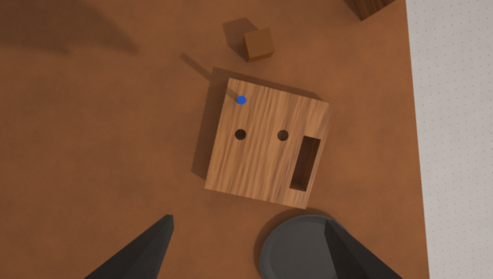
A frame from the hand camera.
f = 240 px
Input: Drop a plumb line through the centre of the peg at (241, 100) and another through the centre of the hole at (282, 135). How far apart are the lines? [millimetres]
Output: 65mm
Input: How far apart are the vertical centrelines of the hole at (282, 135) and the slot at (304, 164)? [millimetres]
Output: 45mm
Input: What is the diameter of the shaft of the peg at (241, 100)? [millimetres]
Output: 8mm
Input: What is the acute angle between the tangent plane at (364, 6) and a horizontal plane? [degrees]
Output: 90°
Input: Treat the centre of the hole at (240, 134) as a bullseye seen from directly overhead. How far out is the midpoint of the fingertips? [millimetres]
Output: 20mm
